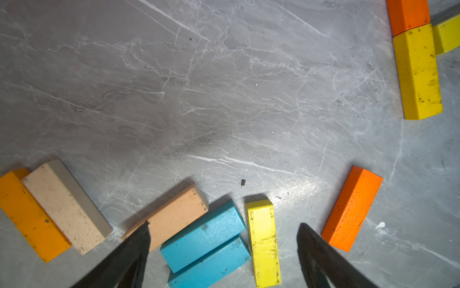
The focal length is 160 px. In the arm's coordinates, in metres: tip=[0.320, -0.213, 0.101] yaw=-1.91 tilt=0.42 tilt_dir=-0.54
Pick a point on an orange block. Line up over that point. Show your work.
Orange block: at (363, 183)
Spot straight below the gripper: (218, 184)
Gap right in the picture ≈ 0.161 m
Gap up in the picture ≈ 0.001 m
Picture right, in the arm's axes = (cos(yaw), sin(yaw)) = (cos(-1.91), sin(-1.91)) = (-0.333, -0.943)
Picture up, in the arm's axes = (-sin(yaw), cos(yaw)) = (0.943, -0.333)
Move = gap right * picture right + gap up * picture up = 0.161 * (-0.333, -0.943) + 0.001 * (0.943, -0.333) = (-0.053, -0.152) m
Goal = tip + move = (0.320, -0.213) + (-0.053, -0.152) = (0.267, -0.365) m
Length of the move = sqrt((-0.053)^2 + (-0.152)^2) = 0.161 m
Lined up before moving (within 0.02 m)? 0.161 >= 0.02, so no
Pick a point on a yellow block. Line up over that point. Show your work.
Yellow block: at (261, 211)
Spot straight below the gripper: (218, 184)
Gap right in the picture ≈ 0.045 m
Gap up in the picture ≈ -0.025 m
Picture right, in the arm's axes = (cos(yaw), sin(yaw)) = (cos(-1.91), sin(-1.91)) = (-0.333, -0.943)
Picture up, in the arm's axes = (-sin(yaw), cos(yaw)) = (0.943, -0.333)
Move = gap right * picture right + gap up * picture up = 0.045 * (-0.333, -0.943) + (-0.025) * (0.943, -0.333) = (-0.039, -0.034) m
Goal = tip + move = (0.320, -0.213) + (-0.039, -0.034) = (0.281, -0.247) m
Length of the move = sqrt((-0.039)^2 + (-0.034)^2) = 0.052 m
Lined up before moving (within 0.02 m)? 0.052 >= 0.02, so no
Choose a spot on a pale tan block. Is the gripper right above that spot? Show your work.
Pale tan block: at (51, 184)
Spot straight below the gripper: (218, 184)
Gap right in the picture ≈ -0.160 m
Gap up in the picture ≈ 0.010 m
Picture right, in the arm's axes = (cos(yaw), sin(yaw)) = (cos(-1.91), sin(-1.91)) = (-0.333, -0.943)
Picture up, in the arm's axes = (-sin(yaw), cos(yaw)) = (0.943, -0.333)
Move = gap right * picture right + gap up * picture up = -0.160 * (-0.333, -0.943) + 0.010 * (0.943, -0.333) = (0.063, 0.148) m
Goal = tip + move = (0.320, -0.213) + (0.063, 0.148) = (0.383, -0.065) m
Length of the move = sqrt(0.063^2 + 0.148^2) = 0.161 m
Lined up (within 0.02 m)? 0.161 >= 0.02, so no
